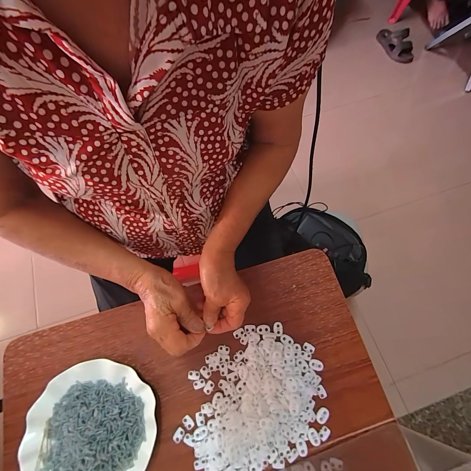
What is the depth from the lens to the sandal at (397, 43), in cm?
130.5
